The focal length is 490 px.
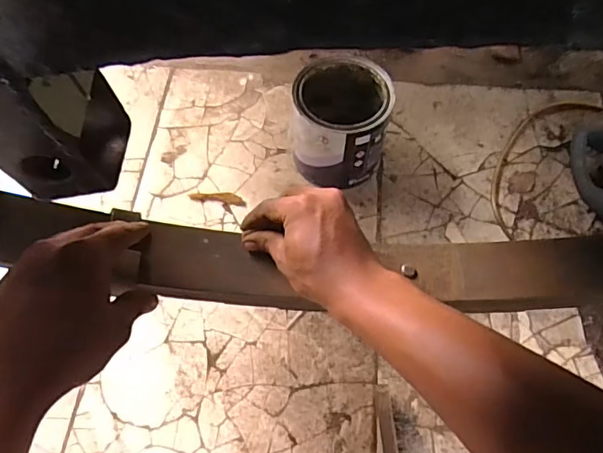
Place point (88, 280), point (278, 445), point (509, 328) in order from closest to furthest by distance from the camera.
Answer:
1. point (88, 280)
2. point (278, 445)
3. point (509, 328)

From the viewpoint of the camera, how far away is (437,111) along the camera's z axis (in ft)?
2.90

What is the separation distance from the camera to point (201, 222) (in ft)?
2.60

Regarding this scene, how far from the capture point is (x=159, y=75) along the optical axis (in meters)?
0.94

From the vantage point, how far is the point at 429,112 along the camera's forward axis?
88.3 cm

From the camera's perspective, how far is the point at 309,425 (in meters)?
0.65

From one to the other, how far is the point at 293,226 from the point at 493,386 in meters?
0.19

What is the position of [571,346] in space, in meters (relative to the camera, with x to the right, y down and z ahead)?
(0.381, 0.168, 0.694)

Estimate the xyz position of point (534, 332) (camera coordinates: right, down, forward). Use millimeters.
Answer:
(333, 151, 705)

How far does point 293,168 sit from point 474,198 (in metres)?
0.30

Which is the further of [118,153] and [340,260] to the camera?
[340,260]

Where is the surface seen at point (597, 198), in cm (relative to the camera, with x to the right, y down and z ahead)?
(46.1, -4.3, 76.8)

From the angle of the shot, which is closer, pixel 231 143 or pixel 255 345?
pixel 255 345

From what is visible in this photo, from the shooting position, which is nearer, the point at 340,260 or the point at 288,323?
the point at 340,260

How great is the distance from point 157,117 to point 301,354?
49.8 cm

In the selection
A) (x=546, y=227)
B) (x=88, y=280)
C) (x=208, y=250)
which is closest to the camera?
(x=88, y=280)

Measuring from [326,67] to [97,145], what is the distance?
51.4cm

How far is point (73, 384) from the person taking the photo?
27.6 cm

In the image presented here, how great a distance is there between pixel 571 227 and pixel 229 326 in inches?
22.18

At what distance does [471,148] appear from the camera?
84.4 cm

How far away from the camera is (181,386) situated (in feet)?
2.22

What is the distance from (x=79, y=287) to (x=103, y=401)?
0.45 m

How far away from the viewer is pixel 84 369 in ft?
0.93
